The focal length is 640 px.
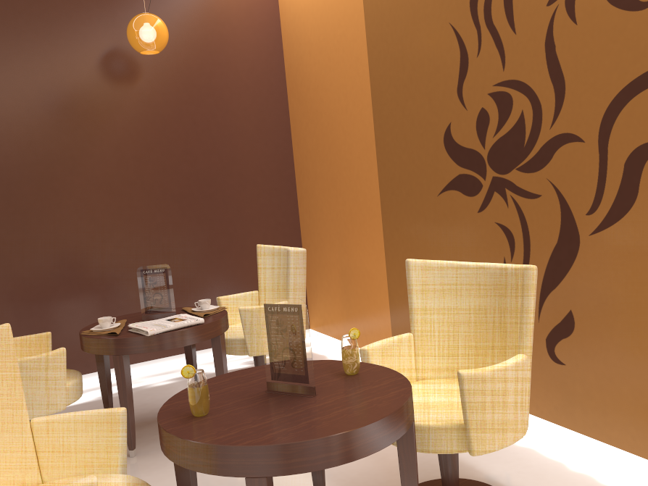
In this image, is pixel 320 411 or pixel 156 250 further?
pixel 156 250

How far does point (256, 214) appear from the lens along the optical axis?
575 cm

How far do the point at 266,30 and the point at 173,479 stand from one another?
397 cm

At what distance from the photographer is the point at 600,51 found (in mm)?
2704

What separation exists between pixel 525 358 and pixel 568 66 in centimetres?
135

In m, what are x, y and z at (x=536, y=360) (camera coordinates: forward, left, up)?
(3.28, -1.09, -0.60)

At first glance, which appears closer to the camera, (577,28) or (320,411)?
(320,411)

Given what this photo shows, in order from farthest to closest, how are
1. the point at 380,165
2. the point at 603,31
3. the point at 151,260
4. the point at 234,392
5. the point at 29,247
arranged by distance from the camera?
the point at 151,260
the point at 29,247
the point at 380,165
the point at 603,31
the point at 234,392

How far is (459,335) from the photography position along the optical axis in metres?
2.94

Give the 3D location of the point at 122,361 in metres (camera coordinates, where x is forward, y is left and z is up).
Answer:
(3.52, 1.10, -0.65)

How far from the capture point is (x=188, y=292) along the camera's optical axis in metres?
5.50

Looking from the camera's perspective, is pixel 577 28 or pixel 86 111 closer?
pixel 577 28

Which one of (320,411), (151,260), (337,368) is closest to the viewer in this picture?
(320,411)

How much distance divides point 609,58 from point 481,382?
1.46 metres

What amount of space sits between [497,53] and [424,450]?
6.60 ft

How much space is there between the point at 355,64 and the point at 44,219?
263cm

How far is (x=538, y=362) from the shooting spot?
10.7 feet

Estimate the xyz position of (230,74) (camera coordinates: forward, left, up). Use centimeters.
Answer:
(561, 81, 146)

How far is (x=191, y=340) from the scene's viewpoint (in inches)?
142

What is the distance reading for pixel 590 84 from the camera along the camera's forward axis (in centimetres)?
277

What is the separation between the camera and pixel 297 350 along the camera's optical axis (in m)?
2.22

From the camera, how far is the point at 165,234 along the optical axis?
5.40 m

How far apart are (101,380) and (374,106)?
255 centimetres
